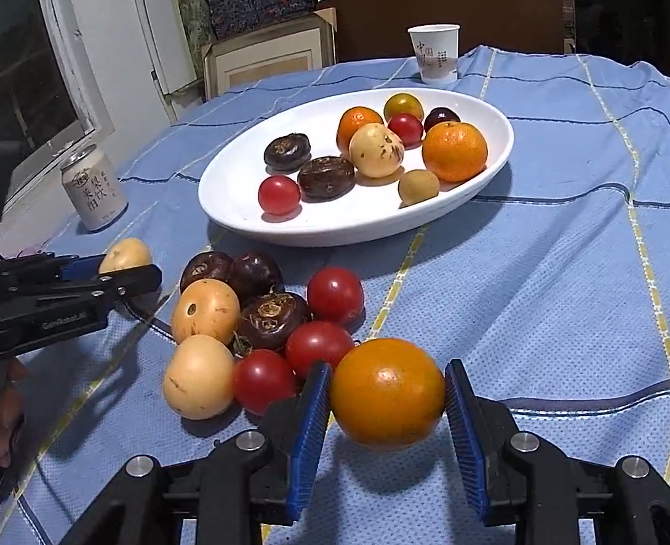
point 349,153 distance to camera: 279 mm
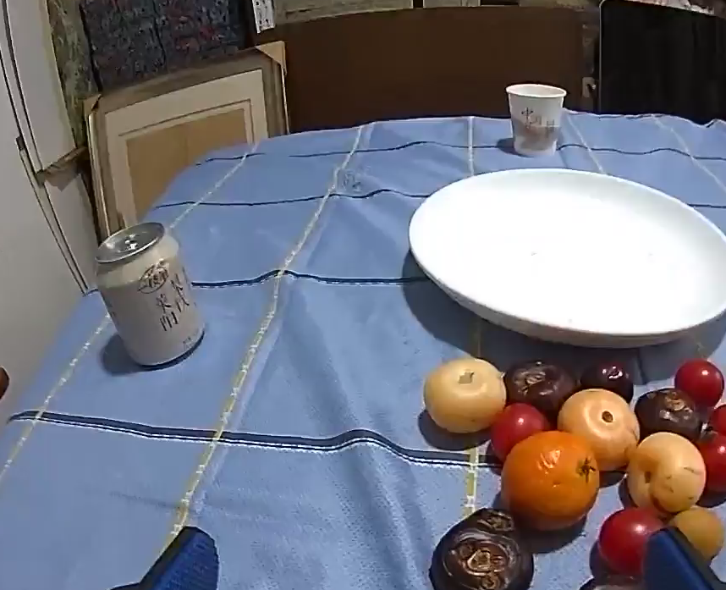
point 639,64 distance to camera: 1170 mm
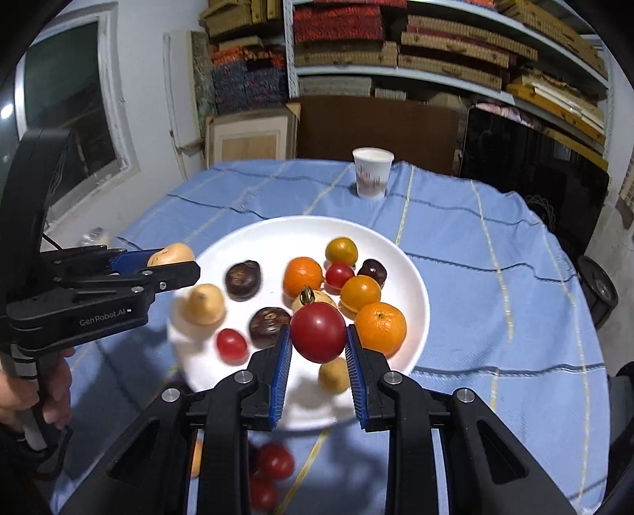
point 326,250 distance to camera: 274 mm
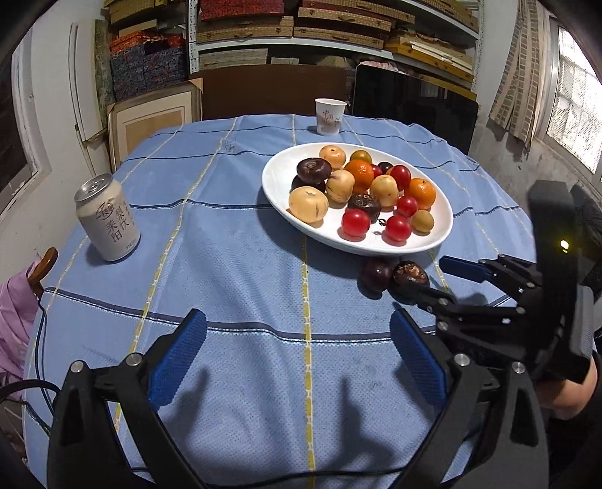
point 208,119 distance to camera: 1099 mm
